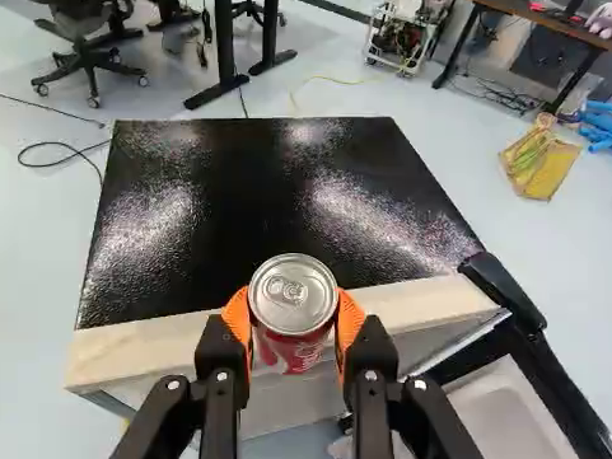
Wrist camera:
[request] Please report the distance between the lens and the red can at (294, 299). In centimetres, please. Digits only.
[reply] 18.2
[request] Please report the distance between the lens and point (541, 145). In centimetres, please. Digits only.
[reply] 188.9
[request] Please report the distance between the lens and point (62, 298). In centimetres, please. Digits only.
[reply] 103.4
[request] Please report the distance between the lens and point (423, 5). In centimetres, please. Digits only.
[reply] 262.4
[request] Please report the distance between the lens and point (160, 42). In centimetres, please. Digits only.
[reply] 252.0
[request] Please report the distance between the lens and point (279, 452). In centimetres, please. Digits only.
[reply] 85.0
